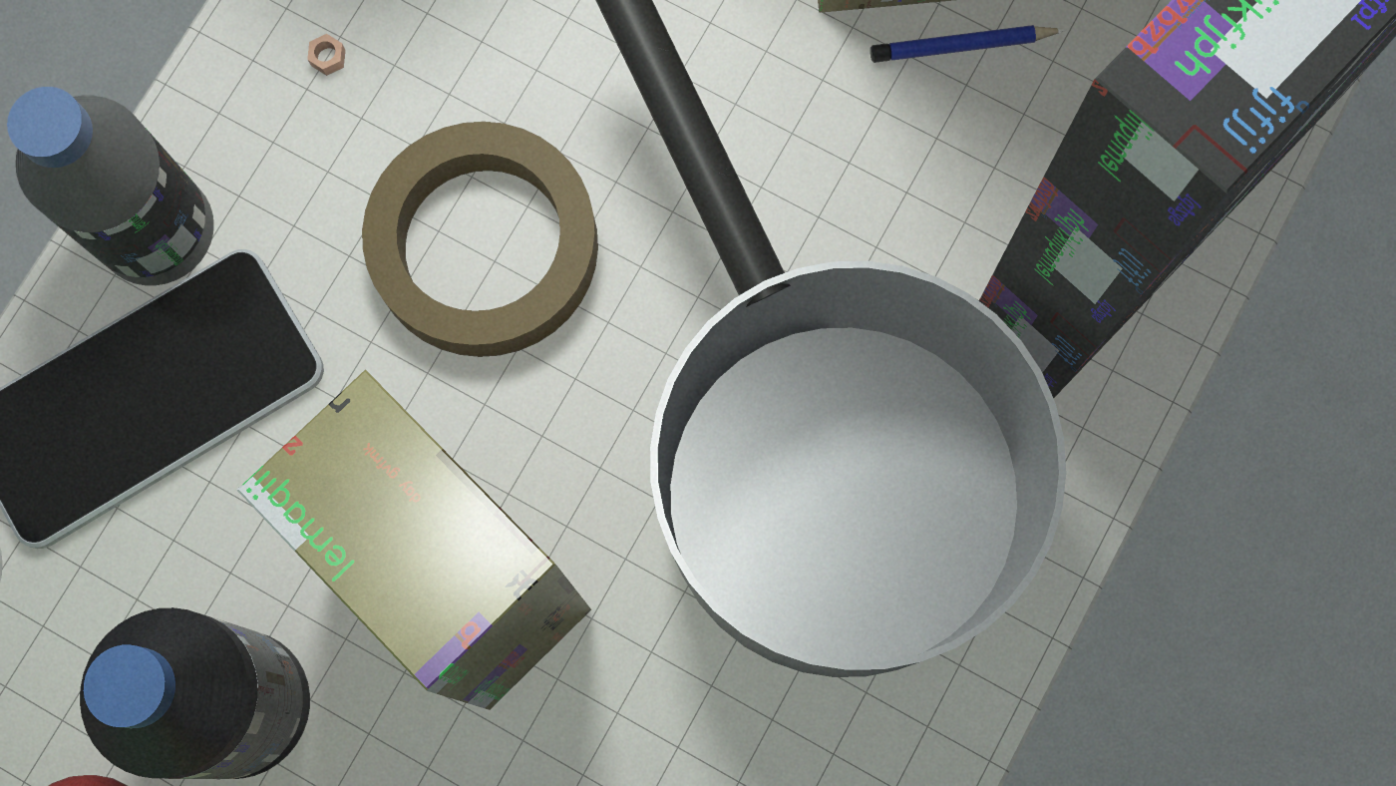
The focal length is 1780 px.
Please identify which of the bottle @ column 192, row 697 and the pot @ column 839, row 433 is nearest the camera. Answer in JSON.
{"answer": "bottle"}
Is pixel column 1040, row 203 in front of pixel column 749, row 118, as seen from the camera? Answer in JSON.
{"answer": true}
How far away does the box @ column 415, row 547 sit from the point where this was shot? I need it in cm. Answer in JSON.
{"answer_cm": 64.4}
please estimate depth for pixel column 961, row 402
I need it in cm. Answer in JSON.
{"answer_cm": 82.6}
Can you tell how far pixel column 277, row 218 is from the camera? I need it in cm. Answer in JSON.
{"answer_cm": 85.5}
